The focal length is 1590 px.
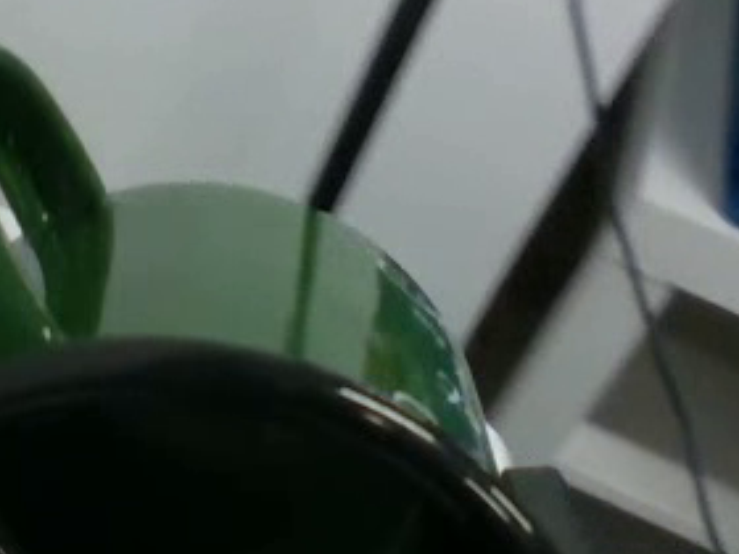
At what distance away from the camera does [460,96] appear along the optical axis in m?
1.075

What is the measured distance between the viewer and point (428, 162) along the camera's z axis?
1.108 m

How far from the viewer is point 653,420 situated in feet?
4.453

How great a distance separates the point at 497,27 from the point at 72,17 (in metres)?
0.279

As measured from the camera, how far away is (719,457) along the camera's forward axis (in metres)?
1.358

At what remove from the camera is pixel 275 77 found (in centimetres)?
108.6

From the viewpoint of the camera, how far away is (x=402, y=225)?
1140 mm

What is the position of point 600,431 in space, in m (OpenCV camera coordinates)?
(0.188, 0.127, 1.321)

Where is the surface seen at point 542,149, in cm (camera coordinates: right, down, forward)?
(11.6, -8.6, 110.2)

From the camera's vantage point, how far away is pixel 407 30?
780 millimetres

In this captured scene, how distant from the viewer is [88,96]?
1.102m

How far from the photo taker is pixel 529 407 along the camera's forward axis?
121.4 cm

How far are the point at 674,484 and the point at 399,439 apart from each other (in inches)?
47.00

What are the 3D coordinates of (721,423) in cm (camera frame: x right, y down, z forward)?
(30.0, 12.7, 139.6)
